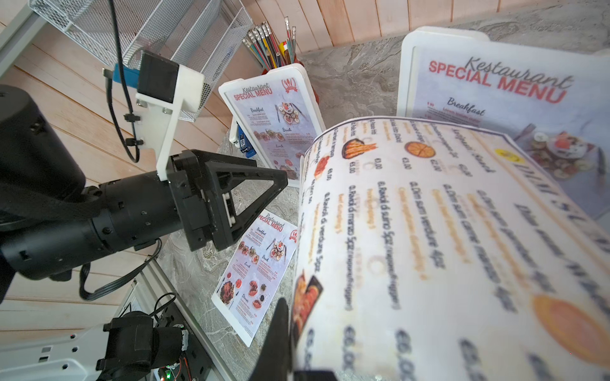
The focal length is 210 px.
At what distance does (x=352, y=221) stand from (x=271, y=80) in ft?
0.788

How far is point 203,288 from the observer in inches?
19.36

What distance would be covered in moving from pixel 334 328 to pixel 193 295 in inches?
21.00

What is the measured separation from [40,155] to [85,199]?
4.8 centimetres

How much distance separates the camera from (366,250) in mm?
84

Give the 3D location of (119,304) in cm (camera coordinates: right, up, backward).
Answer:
(-52.9, -33.6, -65.2)

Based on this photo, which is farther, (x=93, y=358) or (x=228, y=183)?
(x=93, y=358)

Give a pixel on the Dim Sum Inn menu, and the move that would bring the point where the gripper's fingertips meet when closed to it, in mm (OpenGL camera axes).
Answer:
(429, 230), offset (52, 35, 14)

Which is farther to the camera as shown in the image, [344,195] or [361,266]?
[344,195]

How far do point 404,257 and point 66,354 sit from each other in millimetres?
449

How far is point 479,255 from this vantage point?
0.073 metres

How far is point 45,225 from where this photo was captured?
0.493 feet

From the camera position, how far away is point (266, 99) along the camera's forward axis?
30.6 centimetres

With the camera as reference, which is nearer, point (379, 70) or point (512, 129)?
point (512, 129)

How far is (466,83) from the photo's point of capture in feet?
0.527

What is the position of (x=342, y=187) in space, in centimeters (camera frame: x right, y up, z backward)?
(2.6, 0.0, -11.0)

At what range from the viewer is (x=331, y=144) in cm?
15.3

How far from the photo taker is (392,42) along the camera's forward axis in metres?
0.475
